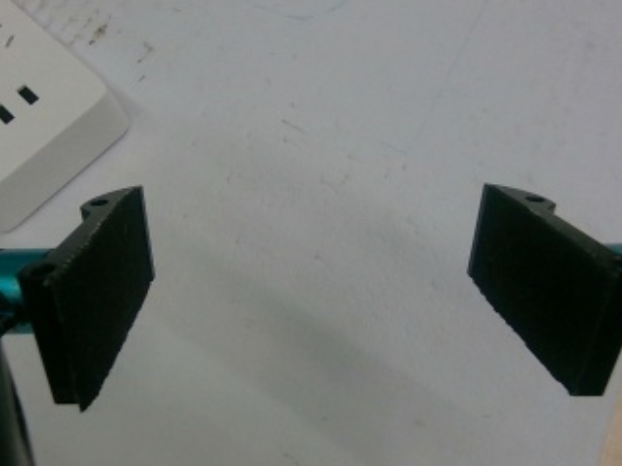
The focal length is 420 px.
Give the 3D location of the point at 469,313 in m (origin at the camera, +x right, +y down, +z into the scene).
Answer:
(0.066, 0.034, 0.183)

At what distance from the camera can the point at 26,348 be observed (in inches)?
6.85

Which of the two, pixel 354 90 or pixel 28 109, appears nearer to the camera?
pixel 28 109

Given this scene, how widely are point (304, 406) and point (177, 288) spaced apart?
0.244 feet

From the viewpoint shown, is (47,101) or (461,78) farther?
(461,78)

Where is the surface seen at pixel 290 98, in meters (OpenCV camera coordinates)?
(-0.011, -0.070, 0.219)

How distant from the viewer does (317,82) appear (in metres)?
0.222

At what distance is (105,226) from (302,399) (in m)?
0.117

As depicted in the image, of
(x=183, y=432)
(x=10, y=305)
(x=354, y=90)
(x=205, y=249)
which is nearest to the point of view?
(x=10, y=305)

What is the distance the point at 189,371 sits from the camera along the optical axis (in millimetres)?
173

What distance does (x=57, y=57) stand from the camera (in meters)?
0.189

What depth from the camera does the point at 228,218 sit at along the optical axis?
19.7 cm

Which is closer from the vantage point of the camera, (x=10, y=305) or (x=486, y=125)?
(x=10, y=305)

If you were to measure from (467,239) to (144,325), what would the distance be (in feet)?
0.484

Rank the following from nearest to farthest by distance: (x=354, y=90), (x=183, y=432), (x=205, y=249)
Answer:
(x=183, y=432), (x=205, y=249), (x=354, y=90)

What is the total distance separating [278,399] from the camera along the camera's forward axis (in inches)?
6.73

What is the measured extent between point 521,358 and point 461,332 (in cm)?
2.5

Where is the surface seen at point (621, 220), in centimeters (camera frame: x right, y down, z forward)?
(13.5, -0.6, 19.5)

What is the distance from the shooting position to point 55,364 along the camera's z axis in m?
0.070

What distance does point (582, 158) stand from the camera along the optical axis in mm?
204

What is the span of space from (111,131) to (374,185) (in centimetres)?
13.1

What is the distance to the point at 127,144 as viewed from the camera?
209mm

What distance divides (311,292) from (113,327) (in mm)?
109
